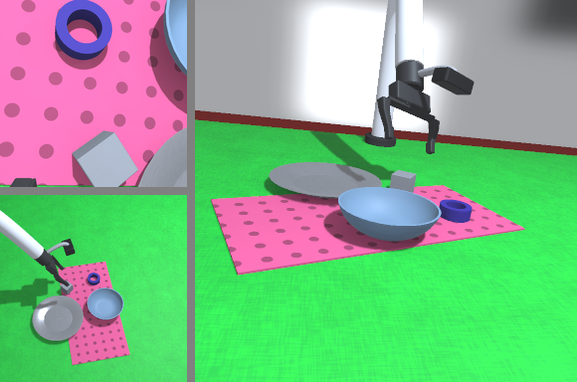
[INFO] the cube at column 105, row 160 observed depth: 15.3cm.
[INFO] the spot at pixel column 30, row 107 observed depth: 18.1cm.
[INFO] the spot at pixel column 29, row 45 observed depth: 18.8cm.
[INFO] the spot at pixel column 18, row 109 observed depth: 17.8cm.
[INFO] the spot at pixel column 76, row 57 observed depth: 19.0cm.
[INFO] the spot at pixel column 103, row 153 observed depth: 15.3cm.
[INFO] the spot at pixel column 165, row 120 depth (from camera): 20.6cm.
